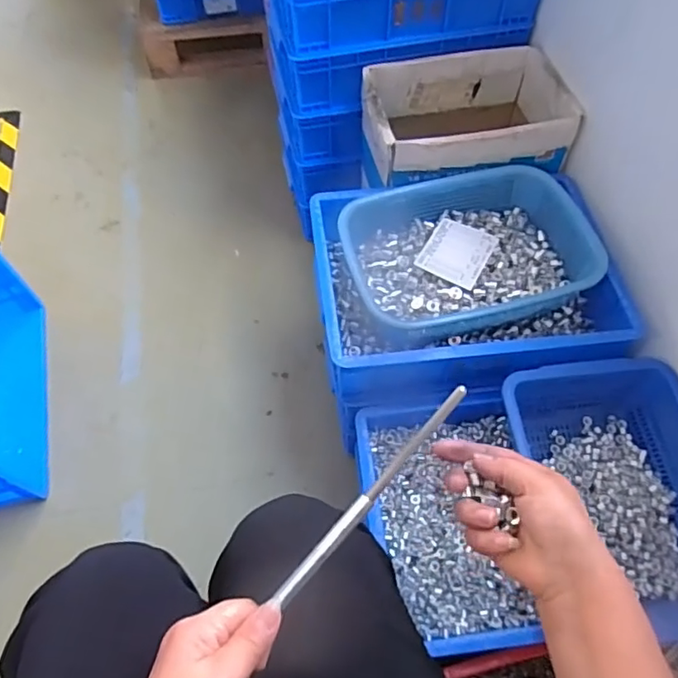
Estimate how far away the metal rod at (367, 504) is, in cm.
39.7
